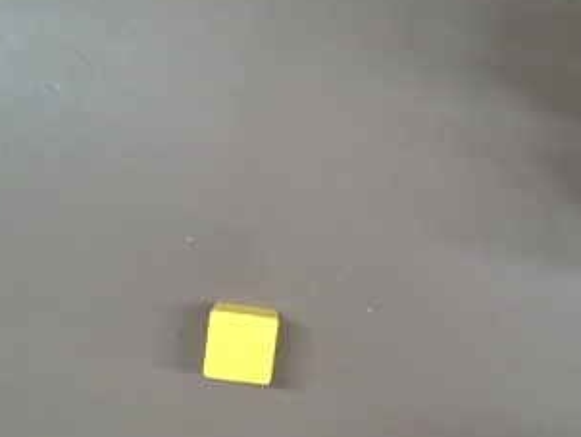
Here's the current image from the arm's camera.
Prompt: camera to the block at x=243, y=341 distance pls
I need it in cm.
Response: 53.4 cm

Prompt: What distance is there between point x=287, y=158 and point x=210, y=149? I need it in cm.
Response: 5.9 cm

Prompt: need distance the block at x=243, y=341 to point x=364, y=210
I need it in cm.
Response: 14.0 cm

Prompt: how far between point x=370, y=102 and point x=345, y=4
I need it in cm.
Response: 7.5 cm

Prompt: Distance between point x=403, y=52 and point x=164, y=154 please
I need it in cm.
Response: 19.8 cm

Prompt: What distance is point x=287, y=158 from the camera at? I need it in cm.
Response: 57.9 cm

